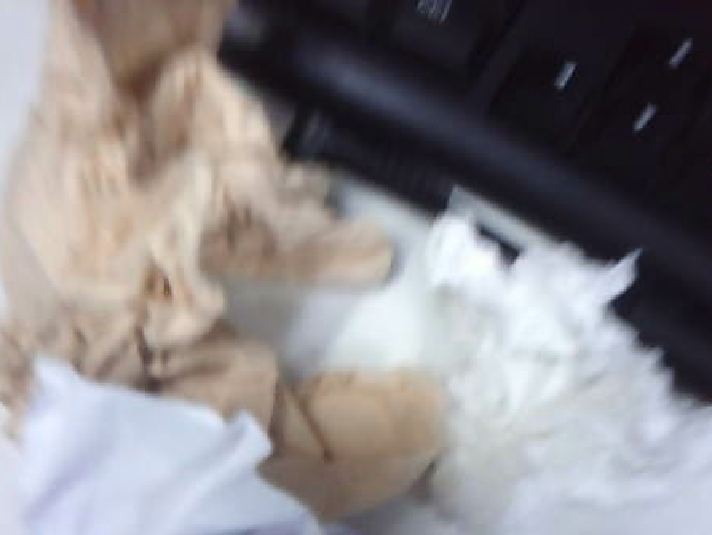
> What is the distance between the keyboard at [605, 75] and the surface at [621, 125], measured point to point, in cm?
1.2
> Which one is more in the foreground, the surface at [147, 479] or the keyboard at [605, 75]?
surface at [147, 479]
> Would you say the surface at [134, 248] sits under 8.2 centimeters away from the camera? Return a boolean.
false
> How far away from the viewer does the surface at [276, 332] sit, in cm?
14.8
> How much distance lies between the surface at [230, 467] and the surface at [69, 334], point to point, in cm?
3.7
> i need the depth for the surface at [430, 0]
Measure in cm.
15.9
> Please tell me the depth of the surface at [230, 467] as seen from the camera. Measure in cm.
8.6
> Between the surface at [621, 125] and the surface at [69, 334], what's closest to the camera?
surface at [69, 334]
